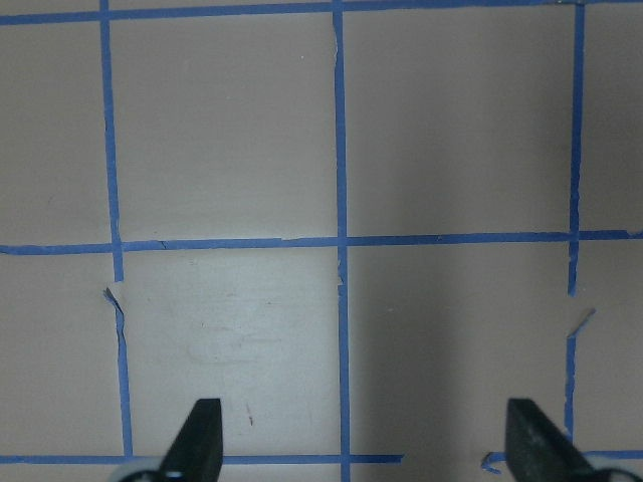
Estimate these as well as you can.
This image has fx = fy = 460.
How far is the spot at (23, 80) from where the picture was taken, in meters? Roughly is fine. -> 0.49 meters.
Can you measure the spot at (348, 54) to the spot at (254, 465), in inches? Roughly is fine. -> 18 inches.
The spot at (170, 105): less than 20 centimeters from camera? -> No.
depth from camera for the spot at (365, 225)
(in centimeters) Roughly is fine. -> 49 centimeters.
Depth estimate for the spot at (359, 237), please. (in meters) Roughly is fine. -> 0.49 meters.
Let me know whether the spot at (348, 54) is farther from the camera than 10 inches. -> Yes.
